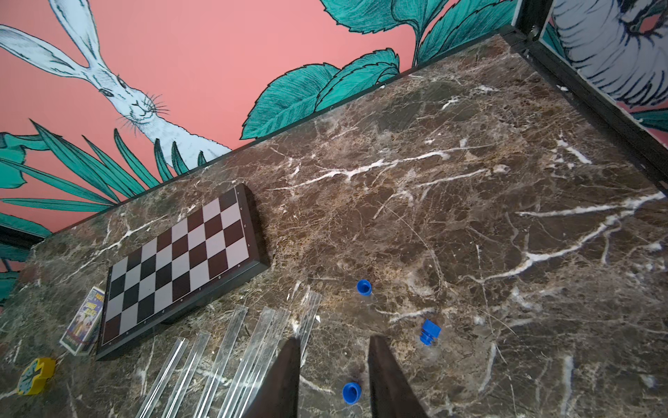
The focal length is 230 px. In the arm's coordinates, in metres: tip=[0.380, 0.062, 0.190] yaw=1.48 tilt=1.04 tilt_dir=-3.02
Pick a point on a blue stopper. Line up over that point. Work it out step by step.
Blue stopper: pixel (351, 389)
Spot straight below the gripper: (390, 359)
Offset right in the picture ≈ -0.039 m
Offset up in the picture ≈ -0.025 m
Picture right, in the arm's axes = (cos(yaw), sin(yaw)) = (cos(1.48), sin(1.48)) = (0.091, 0.996)
Picture up, in the arm's axes = (-sin(yaw), cos(yaw)) = (-0.996, 0.091)
Move = offset right * picture right + offset up * picture up = -0.039 * (0.091, 0.996) + (-0.025) * (-0.996, 0.091) = (0.021, -0.041) m
New position = tip + move = (0.380, 0.062) + (0.021, -0.041) = (0.401, 0.021) m
Distance to move = sqrt(0.021^2 + (-0.041)^2) = 0.046 m
Lined up before moving (within 0.02 m)? 0.046 >= 0.02, so no
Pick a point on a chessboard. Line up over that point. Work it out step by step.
Chessboard: pixel (200, 258)
Spot straight below the gripper: (390, 359)
Offset right in the picture ≈ -0.257 m
Offset up in the picture ≈ 0.117 m
Picture right, in the arm's axes = (cos(yaw), sin(yaw)) = (cos(1.48), sin(1.48)) = (0.091, 0.996)
Picture up, in the arm's axes = (-sin(yaw), cos(yaw)) = (-0.996, 0.091)
Move = offset right * picture right + offset up * picture up = -0.257 * (0.091, 0.996) + 0.117 * (-0.996, 0.091) = (-0.140, -0.245) m
New position = tip + move = (0.380, 0.062) + (-0.140, -0.245) = (0.240, -0.183) m
Distance to move = sqrt((-0.140)^2 + (-0.245)^2) = 0.282 m
Lined up before moving (within 0.02 m)? 0.282 >= 0.02, so no
